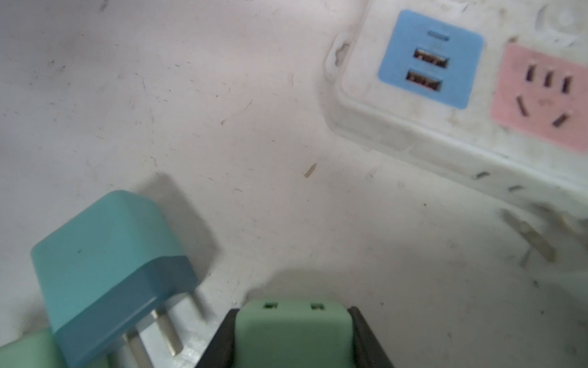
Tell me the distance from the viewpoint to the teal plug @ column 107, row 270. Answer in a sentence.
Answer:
The estimated depth of the teal plug @ column 107, row 270 from the camera is 7.9 centimetres.
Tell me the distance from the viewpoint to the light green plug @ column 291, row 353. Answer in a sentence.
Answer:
The estimated depth of the light green plug @ column 291, row 353 from the camera is 7.3 centimetres.
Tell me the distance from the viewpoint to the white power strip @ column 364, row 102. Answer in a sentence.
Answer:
The estimated depth of the white power strip @ column 364, row 102 from the camera is 8.8 centimetres.
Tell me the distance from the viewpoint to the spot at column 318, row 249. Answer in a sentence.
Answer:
The estimated depth of the spot at column 318, row 249 from the camera is 10.4 centimetres.
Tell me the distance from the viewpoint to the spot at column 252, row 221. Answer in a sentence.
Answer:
The estimated depth of the spot at column 252, row 221 from the camera is 10.8 centimetres.
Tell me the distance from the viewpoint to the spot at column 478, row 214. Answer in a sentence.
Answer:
The estimated depth of the spot at column 478, row 214 from the camera is 10.5 centimetres.
